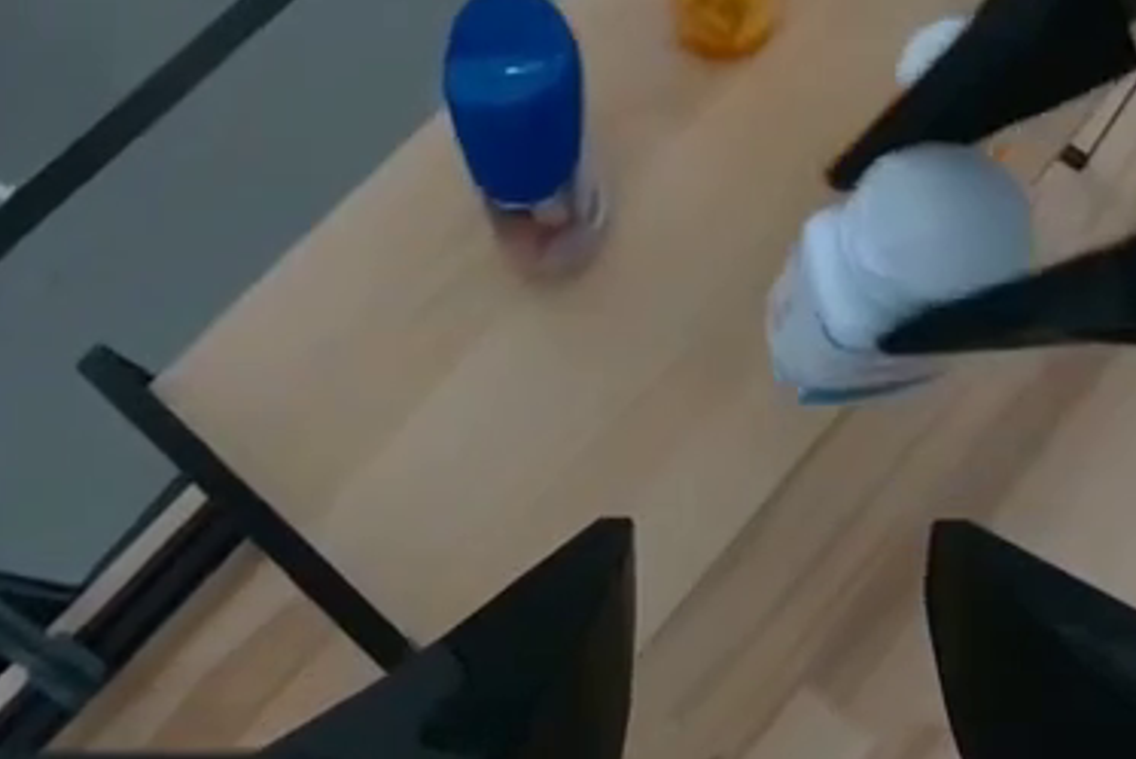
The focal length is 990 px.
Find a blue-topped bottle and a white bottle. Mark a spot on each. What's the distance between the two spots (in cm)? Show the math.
Blue-topped bottle: pixel (513, 71), depth ≈ 28.2 cm
White bottle: pixel (921, 242), depth ≈ 20.9 cm
Offset across the image ≈ 11.8 cm
Depth offset = 28.2 - 20.9 = 7.3 cm
Distance = √(offset across the image² + depth offset²) = √(11.8² + 7.3²) = 13.9 cm
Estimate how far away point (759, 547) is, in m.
0.477
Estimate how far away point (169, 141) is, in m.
1.485
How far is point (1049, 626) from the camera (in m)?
0.078
